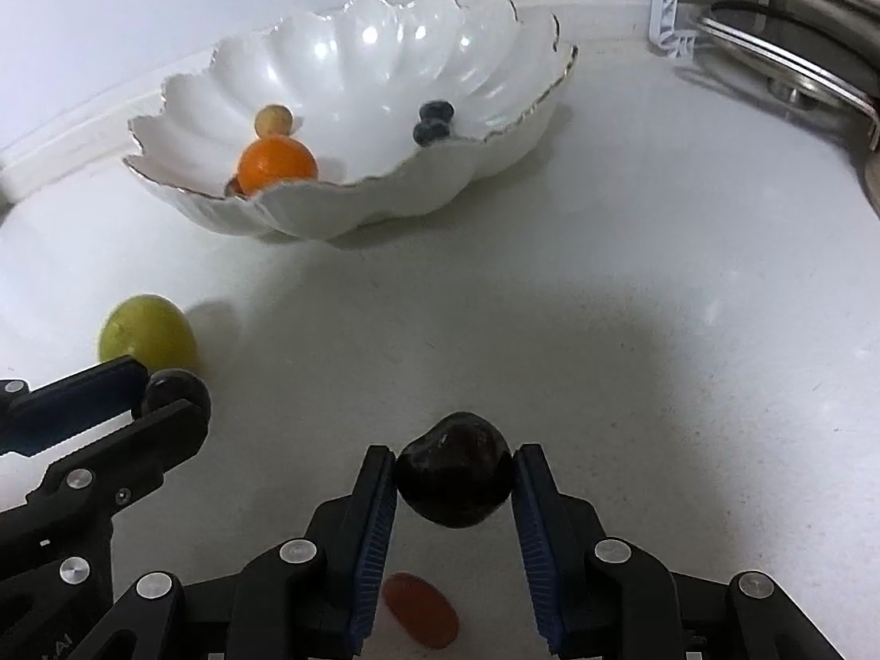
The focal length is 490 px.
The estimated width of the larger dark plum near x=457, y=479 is 1.1in.
